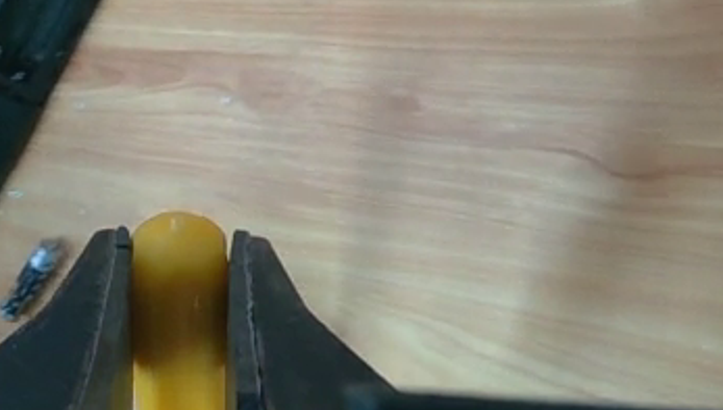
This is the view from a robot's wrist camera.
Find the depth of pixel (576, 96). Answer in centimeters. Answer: Maybe 23.6 cm.
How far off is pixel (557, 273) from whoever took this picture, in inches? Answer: Roughly 9.6 in.
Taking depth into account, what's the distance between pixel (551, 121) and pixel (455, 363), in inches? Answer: Somewhere around 2.8 in.
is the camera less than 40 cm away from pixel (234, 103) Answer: yes
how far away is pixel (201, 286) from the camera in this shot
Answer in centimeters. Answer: It's about 13.1 cm away.
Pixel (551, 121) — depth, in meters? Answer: I'd estimate 0.240 m.
